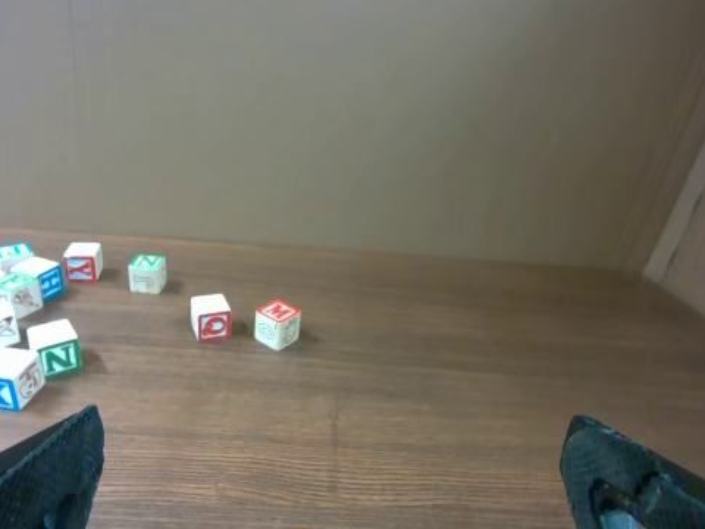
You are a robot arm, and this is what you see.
**Question:** Should the hand be moved left or right to match up with the pale cube near (9,373)? Tell me briefly.
**Answer:** Left, I think.

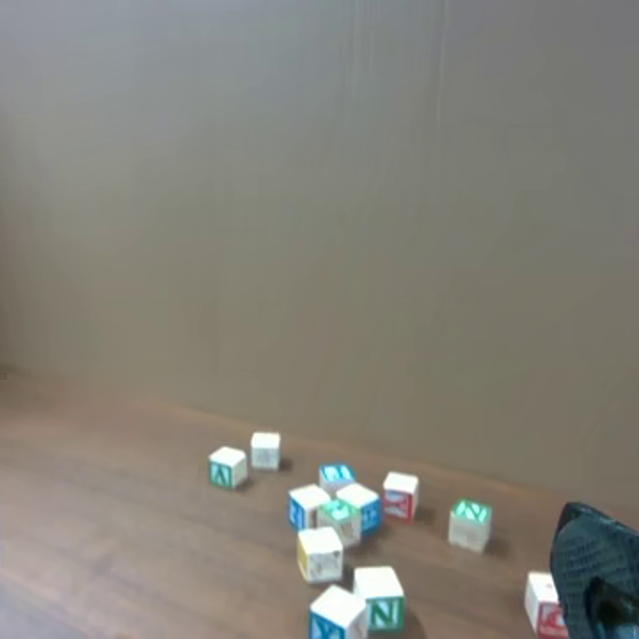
**Question:** Should the hand be moved left or right to match up with the pale cube near (320,544)? Tell me briefly.
**Answer:** Right, I think.

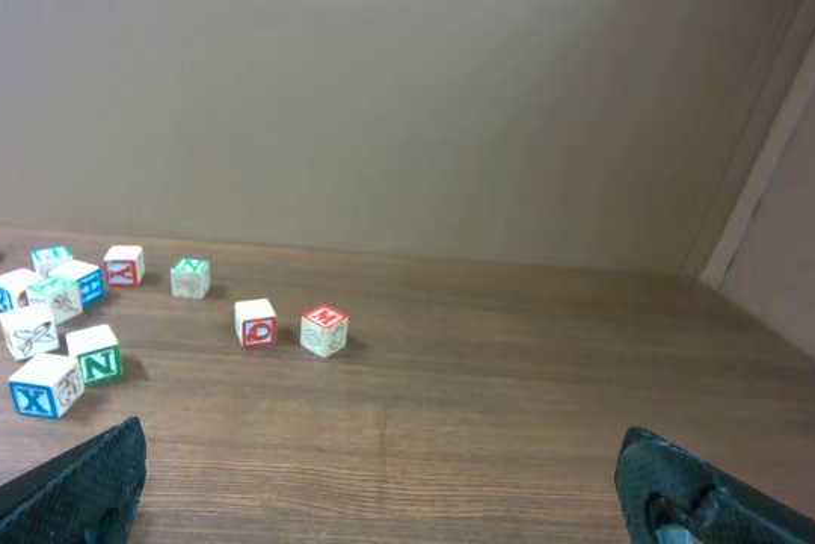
**Question:** Should the hand be moved left or right to match up with the pale cube near (46,383)? Tell me briefly.
**Answer:** Left, I think.

